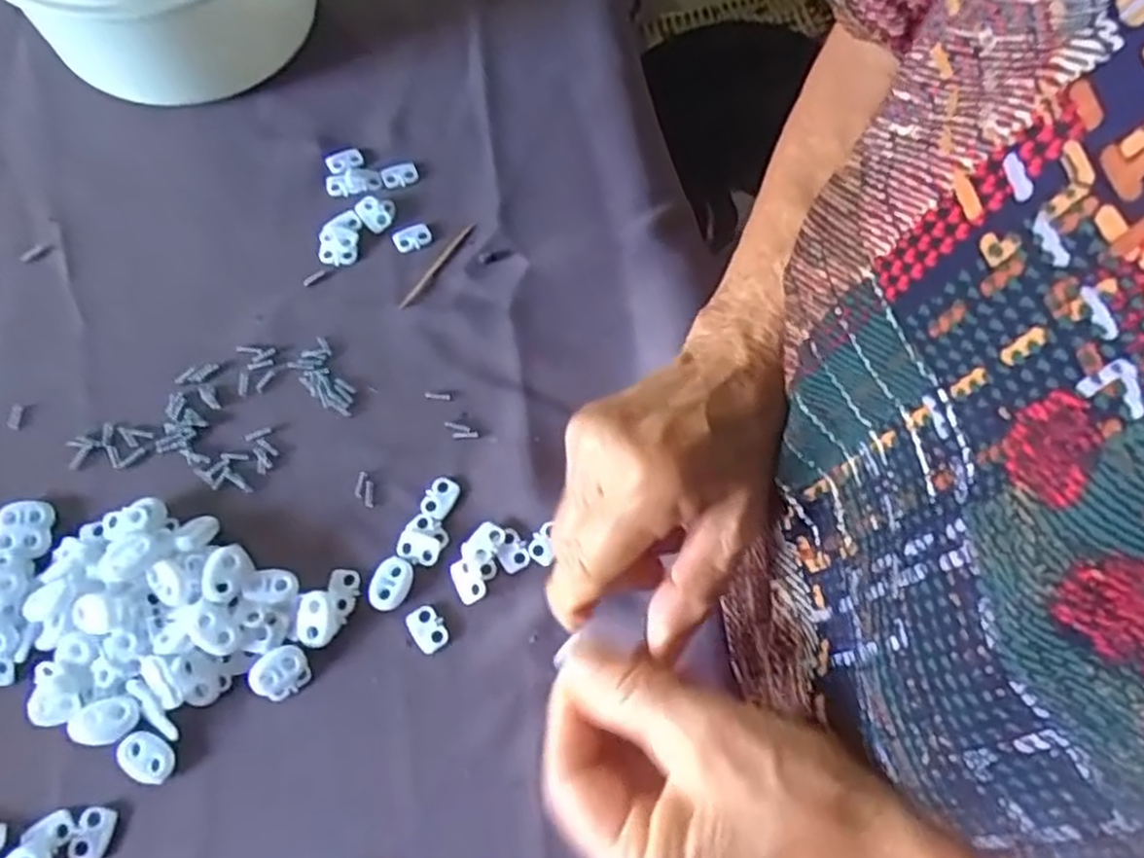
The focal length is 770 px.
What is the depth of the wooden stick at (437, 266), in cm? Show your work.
Opposite edges: (471, 224), (403, 308)
True span ≈ 5.5 cm
Span in pixels = √((471 - 403)² + (308 - 224)²) = 108 px
Distance from the camera = focal length × true span / span in pixels = 770 × 5.5 / 108 = 39.2 cm
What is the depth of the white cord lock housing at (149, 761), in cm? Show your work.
Opposite edges: (116, 758), (175, 758)
True span ≈ 2.3 cm
Span in pixels = 175 - 116 = 59 px
Distance from the camera = focal length × true span / span in pixels = 770 × 2.3 / 59 = 30.0 cm
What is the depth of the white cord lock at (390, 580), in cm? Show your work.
Opposite edges: (403, 558), (378, 610)
True span ≈ 2.5 cm
Span in pixels = √((403 - 378)² + (610 - 558)²) = 58 px
Distance from the camera = focal length × true span / span in pixels = 770 × 2.5 / 58 = 33.2 cm
